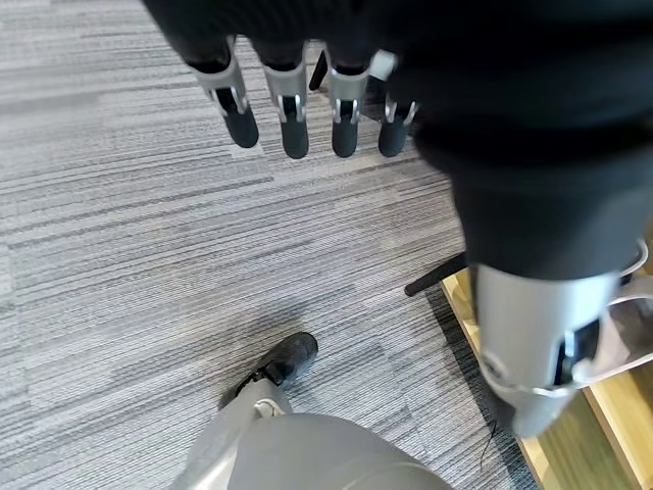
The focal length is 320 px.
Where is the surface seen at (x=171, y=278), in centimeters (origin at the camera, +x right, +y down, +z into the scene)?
(-29.5, 2.6, 58.0)

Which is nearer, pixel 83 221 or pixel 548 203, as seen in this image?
pixel 548 203

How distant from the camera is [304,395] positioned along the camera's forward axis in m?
0.563

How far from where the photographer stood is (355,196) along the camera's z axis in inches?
29.06

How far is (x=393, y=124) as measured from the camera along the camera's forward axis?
0.149 metres

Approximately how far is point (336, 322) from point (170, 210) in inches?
15.27

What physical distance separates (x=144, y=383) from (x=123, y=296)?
0.497 feet

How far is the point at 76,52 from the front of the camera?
689mm

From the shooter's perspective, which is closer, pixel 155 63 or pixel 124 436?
pixel 124 436

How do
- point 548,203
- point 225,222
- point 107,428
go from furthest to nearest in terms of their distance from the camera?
point 225,222 → point 107,428 → point 548,203

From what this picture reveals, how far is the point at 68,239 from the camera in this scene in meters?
0.557

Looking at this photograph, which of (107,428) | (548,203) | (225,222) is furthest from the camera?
(225,222)

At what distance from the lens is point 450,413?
0.598m

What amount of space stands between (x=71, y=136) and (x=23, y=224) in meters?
0.197

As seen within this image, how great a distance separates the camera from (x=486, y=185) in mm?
61

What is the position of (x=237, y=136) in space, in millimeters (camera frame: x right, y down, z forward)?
(-48, -63, 157)

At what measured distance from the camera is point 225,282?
0.601m

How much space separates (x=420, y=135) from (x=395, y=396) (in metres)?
0.598

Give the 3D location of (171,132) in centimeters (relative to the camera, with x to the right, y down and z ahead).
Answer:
(-34.5, -28.1, 67.9)

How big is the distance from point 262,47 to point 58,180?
0.712 meters

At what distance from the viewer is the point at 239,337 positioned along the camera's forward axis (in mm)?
575

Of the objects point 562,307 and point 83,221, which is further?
point 83,221

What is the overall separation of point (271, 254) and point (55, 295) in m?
0.361
